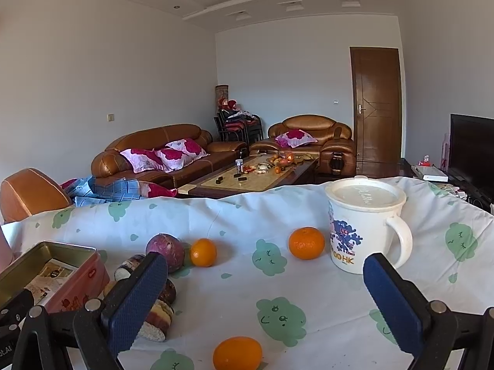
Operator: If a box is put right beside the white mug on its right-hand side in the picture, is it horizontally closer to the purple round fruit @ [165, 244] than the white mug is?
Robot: No
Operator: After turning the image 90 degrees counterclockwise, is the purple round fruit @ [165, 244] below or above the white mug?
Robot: Below
